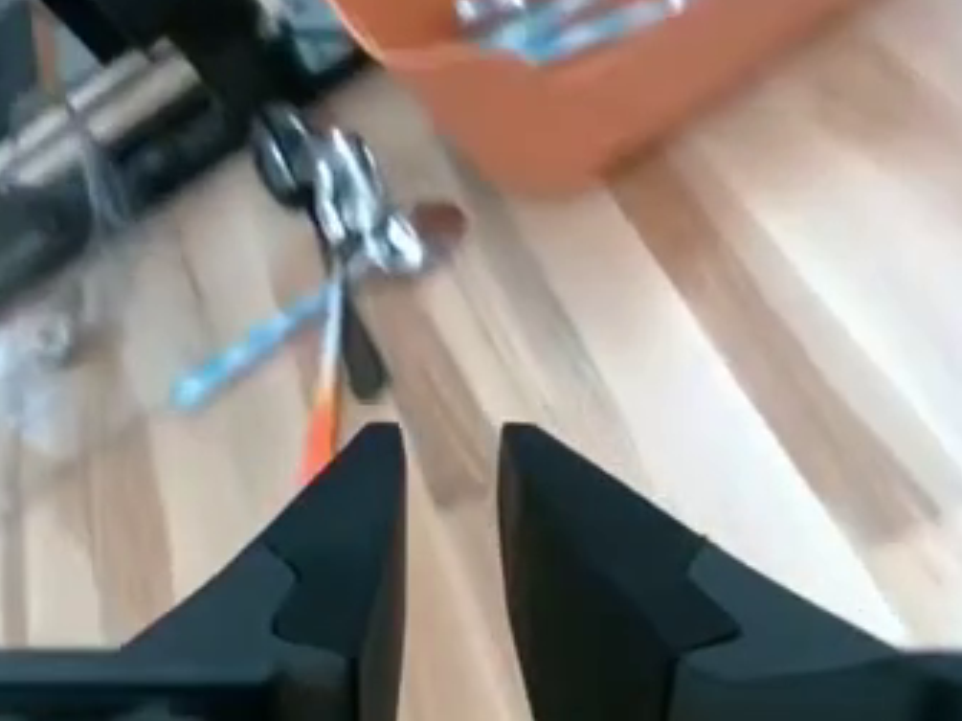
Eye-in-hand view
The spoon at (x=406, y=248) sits 369 millimeters from the gripper's fingertips.
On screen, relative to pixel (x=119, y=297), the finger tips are lower.
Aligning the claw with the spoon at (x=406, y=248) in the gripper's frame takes 10 millimeters right and 83 millimeters down.
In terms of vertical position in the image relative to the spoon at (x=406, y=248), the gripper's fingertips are further down.
